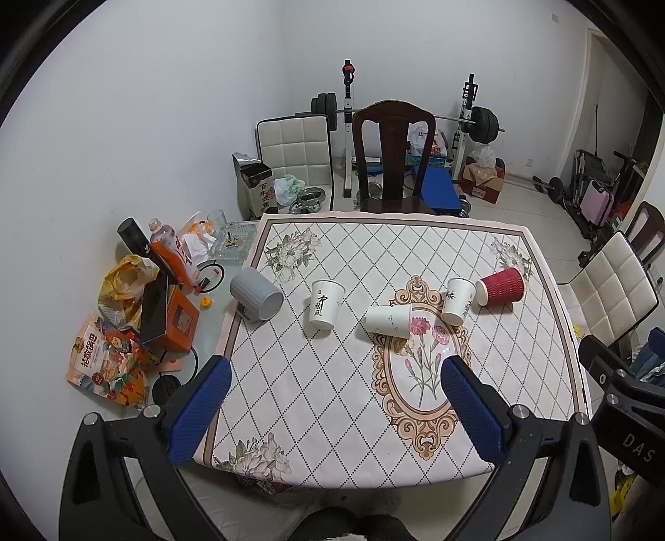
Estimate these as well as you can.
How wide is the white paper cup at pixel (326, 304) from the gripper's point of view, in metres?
0.061 m
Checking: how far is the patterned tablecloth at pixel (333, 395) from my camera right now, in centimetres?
45.2 cm
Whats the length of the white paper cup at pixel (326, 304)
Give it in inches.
4.1 in
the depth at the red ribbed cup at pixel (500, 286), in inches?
19.4 in
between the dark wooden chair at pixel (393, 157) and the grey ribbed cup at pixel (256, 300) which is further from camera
The dark wooden chair
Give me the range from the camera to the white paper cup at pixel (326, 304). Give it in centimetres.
51.0 cm
